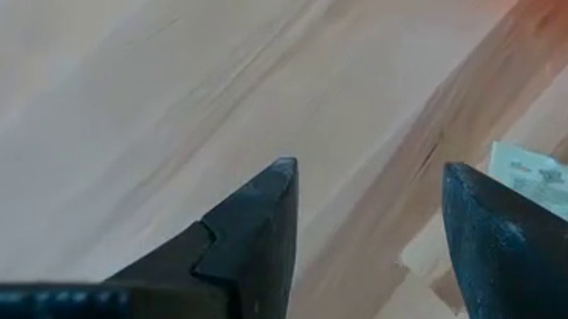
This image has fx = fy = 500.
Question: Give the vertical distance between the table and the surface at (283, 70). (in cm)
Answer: 0.0 centimeters

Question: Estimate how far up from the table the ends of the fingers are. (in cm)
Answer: 14.6 centimeters

